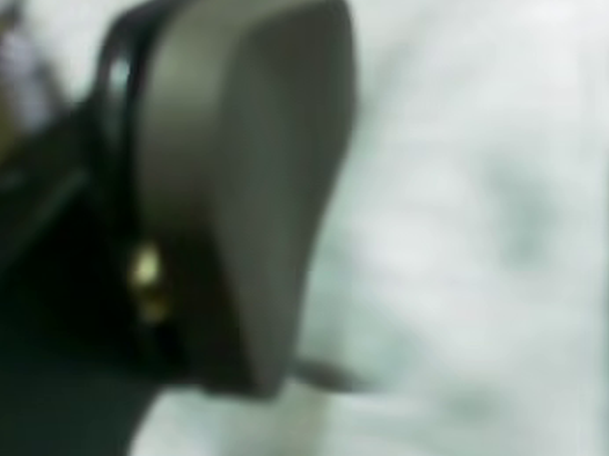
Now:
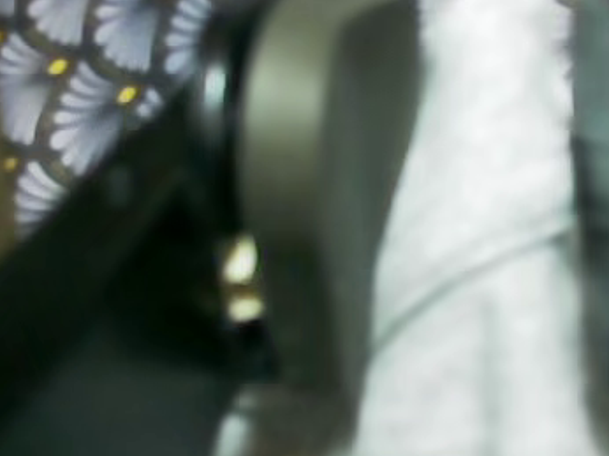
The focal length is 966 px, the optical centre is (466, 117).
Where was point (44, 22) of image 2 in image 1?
out of view
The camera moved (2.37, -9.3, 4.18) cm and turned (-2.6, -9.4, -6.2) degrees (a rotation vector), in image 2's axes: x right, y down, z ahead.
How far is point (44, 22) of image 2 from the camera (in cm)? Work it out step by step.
Same point in image 1: out of view, so can't triangulate
Depth by eye ≈ 25.5 cm
